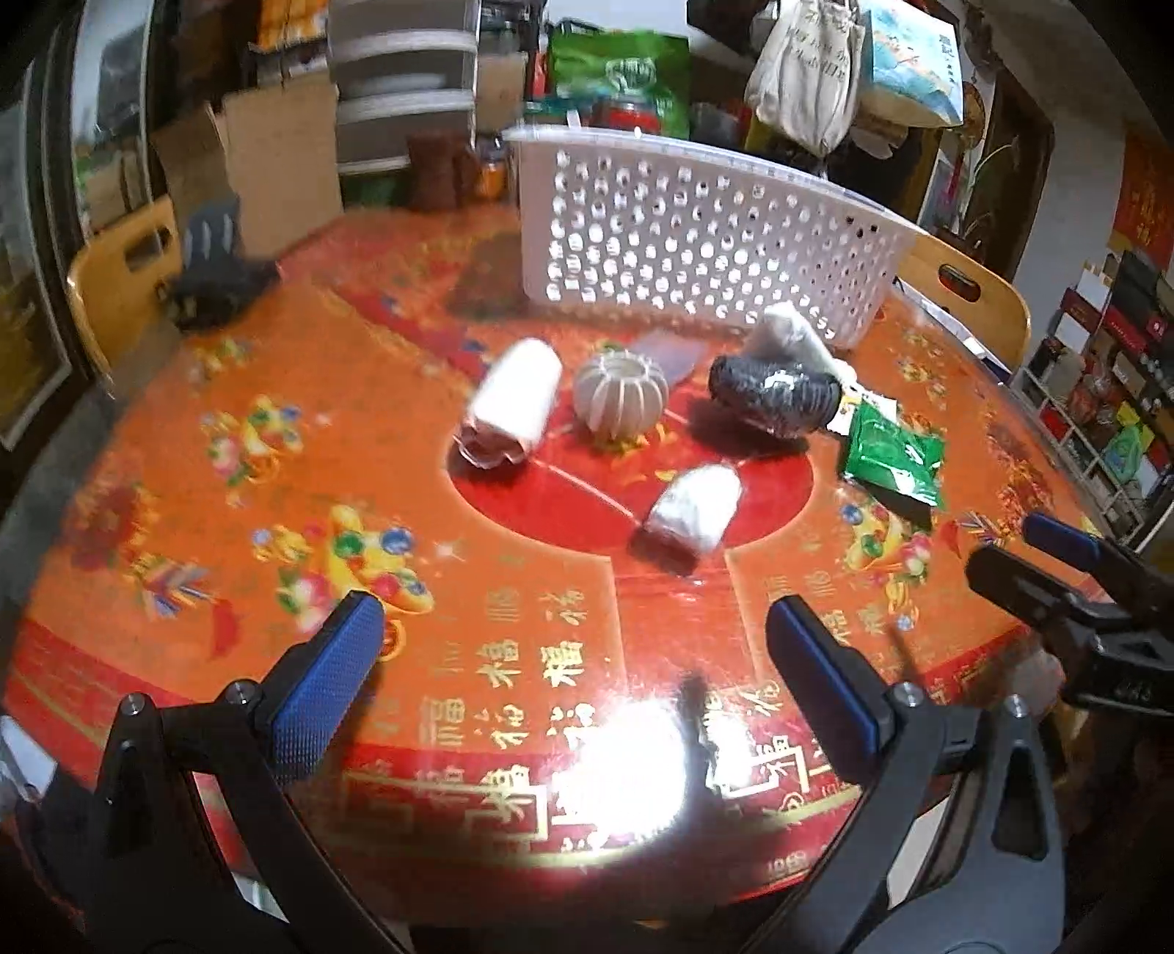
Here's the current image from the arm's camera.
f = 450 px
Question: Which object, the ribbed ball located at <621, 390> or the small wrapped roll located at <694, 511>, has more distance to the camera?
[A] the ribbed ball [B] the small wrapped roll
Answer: [A] the ribbed ball

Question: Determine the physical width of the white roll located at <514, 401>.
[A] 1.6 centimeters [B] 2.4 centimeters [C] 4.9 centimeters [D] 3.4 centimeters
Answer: [D] 3.4 centimeters

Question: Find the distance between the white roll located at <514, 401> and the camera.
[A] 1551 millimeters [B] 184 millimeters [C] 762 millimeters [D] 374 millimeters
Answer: [B] 184 millimeters

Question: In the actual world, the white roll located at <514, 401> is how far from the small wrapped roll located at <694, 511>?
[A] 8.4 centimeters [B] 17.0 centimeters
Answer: [A] 8.4 centimeters

